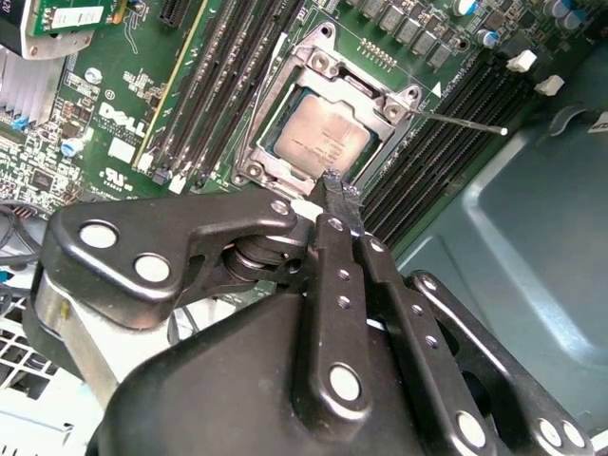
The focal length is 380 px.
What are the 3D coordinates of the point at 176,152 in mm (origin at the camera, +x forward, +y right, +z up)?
(214, -72, 42)

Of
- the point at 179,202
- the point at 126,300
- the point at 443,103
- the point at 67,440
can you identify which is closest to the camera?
the point at 126,300

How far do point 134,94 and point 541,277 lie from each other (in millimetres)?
219

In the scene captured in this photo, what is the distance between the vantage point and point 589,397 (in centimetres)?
11.9

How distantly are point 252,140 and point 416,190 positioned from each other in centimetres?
10.2

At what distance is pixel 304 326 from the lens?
78mm

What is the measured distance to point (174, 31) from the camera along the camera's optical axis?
0.187 meters

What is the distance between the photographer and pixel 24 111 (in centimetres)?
19.5

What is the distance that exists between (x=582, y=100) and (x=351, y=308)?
0.179 m

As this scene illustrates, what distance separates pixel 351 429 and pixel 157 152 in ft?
0.621

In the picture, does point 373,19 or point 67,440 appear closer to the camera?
point 373,19

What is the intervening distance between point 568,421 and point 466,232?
5.38 inches

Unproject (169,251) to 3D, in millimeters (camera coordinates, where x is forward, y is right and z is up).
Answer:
(77, -27, -5)

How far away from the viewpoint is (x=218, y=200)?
0.101 meters

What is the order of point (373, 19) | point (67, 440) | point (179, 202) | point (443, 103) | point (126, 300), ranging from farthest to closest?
point (67, 440) → point (443, 103) → point (373, 19) → point (179, 202) → point (126, 300)

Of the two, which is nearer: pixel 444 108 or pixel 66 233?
pixel 66 233

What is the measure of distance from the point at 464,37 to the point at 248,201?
151 millimetres

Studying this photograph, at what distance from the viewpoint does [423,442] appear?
0.066 meters

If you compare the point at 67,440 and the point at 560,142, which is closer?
the point at 560,142

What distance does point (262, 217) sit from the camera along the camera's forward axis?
0.105m

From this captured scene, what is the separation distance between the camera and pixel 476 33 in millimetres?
185

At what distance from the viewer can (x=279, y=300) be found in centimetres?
8.5

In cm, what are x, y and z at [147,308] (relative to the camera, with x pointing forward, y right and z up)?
(6.7, -2.7, -1.5)
